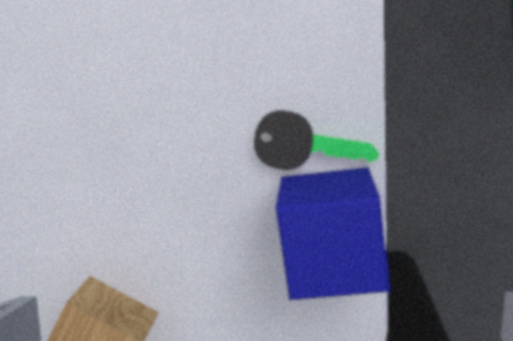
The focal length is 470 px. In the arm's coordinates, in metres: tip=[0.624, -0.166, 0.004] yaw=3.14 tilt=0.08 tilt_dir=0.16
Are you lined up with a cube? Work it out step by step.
Cube: at (331, 234)
Spot straight below the gripper: (282, 240)
Offset right in the image ≈ 0.014 m
Offset up in the image ≈ 0.003 m
Image right, in the arm's axes = (cos(yaw), sin(yaw)) = (cos(3.14), sin(3.14)) = (-1.000, 0.002)
Image up, in the arm's axes = (-sin(yaw), cos(yaw)) = (-0.002, -1.000)
Move = offset right * image right + offset up * image up = 0.014 * (-1.000, 0.002) + 0.003 * (-0.002, -1.000) = (-0.014, -0.003) m
New position = tip + move = (0.624, -0.166) + (-0.014, -0.003) = (0.610, -0.169) m
Length of the move = sqrt((-0.014)^2 + (-0.003)^2) = 0.014 m
Lined up (within 0.02 m)? 0.014 < 0.02, so yes
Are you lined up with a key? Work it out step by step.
Key: at (302, 143)
Spot straight below the gripper: (282, 240)
Offset right in the image ≈ 0.005 m
Offset up in the image ≈ 0.023 m
Image right, in the arm's axes = (cos(yaw), sin(yaw)) = (cos(3.14), sin(3.14)) = (-1.000, 0.002)
Image up, in the arm's axes = (-sin(yaw), cos(yaw)) = (-0.002, -1.000)
Move = offset right * image right + offset up * image up = 0.005 * (-1.000, 0.002) + 0.023 * (-0.002, -1.000) = (-0.005, -0.023) m
New position = tip + move = (0.624, -0.166) + (-0.005, -0.023) = (0.619, -0.189) m
Length of the move = sqrt((-0.005)^2 + (-0.023)^2) = 0.024 m
Lined up (within 0.02 m)? 0.024 >= 0.02, so no
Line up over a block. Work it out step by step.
Block: at (95, 338)
Spot straight below the gripper: (282, 240)
Offset right in the image ≈ -0.066 m
Offset up in the image ≈ -0.045 m
Image right, in the arm's axes = (cos(yaw), sin(yaw)) = (cos(3.14), sin(3.14)) = (-1.000, 0.002)
Image up, in the arm's axes = (-sin(yaw), cos(yaw)) = (-0.002, -1.000)
Move = offset right * image right + offset up * image up = -0.066 * (-1.000, 0.002) + (-0.045) * (-0.002, -1.000) = (0.066, 0.045) m
New position = tip + move = (0.624, -0.166) + (0.066, 0.045) = (0.690, -0.121) m
Length of the move = sqrt(0.066^2 + 0.045^2) = 0.080 m
Lined up already (within 0.02 m)? 0.080 >= 0.02, so no
